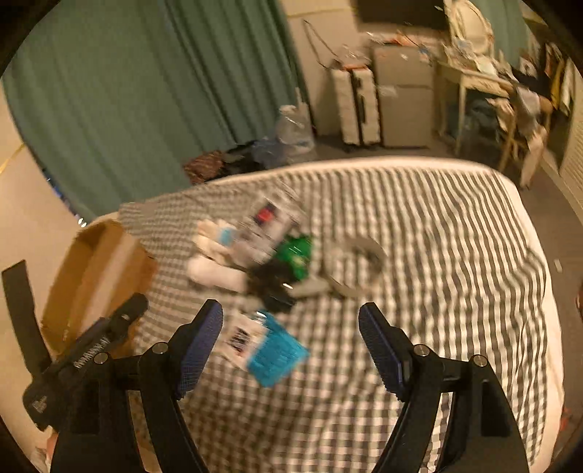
Q1. Give the pixel coordinates of any cloth.
A1. x=437, y=254

